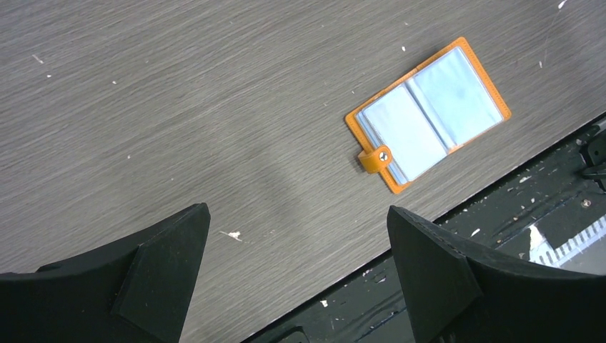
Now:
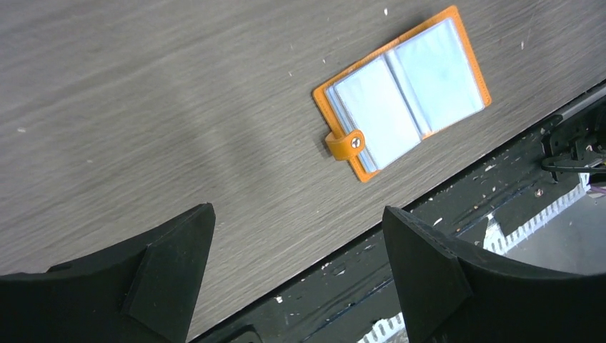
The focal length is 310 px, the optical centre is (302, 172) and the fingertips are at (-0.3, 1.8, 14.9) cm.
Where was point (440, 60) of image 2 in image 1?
[455, 83]
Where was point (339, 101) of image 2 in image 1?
[367, 123]
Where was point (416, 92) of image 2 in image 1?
[437, 112]
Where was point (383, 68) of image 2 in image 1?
[405, 93]
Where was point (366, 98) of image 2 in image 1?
[392, 120]
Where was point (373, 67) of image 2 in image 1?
[395, 93]
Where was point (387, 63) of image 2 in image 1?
[408, 90]
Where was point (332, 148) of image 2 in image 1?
[364, 163]
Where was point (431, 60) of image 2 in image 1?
[447, 83]
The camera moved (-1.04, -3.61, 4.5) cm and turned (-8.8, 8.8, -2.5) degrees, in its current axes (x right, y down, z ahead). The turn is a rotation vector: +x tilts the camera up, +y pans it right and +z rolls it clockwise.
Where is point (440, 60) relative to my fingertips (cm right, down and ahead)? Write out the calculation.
Same point in image 1: (455, 83)
Lens distortion: small
Without the rotation = (455, 83) rotated by (8.8, -8.8, 2.5) degrees = (411, 42)
Parallax in x = 411 - 440 = -29 px
Pixels from centre = 411 - 302 = 109 px
Depth = (focal length * move right - pixels from centre * move ahead) / parallax = (310 * (-1.04) - 109 * 4.5) / (-29) = (-322.4 - 490.5) / (-29) = -812.9 / (-29) = 28.0 cm
Right of the camera ≈ 12.6 cm
Down from the camera ≈ -10.2 cm
Offset = (right, down, depth) - fingertips = (12.6, -10.2, 28.0) - (-0.3, 1.8, 14.9) = (12.9, -12.0, 13.1) cm
If I closed now, would that point be between the fingertips? no
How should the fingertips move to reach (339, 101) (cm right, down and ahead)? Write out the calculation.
Same point in image 1: (367, 123)
Lens distortion: small
Without the rotation = (367, 123) rotated by (8.8, -8.8, 2.5) degrees = (323, 76)
Parallax in y = 76 - 101 = -25 px
Pixels from centre = 76 - 172 = -96 px
Depth = (focal length * move down - pixels from centre * move ahead) / parallax = (310 * (-3.61) - (-96) * 4.5) / (-25) = (-1119.1 - (-432)) / (-25) = -687.1 / (-25) = 27.5 cm
Right of the camera = (x - centre x) * depth / focal length = (339 - 302) * 27.5 / 310 = 3.3 cm
Down from the camera = (y - centre y) * depth / focal length = (101 - 172) * 27.5 / 310 = -6.3 cm
Offset = (right, down, depth) - fingertips = (3.3, -6.3, 27.5) - (-0.3, 1.8, 14.9) = (3.6, -8.1, 12.6) cm
If I closed now, would that point be between the fingertips? no
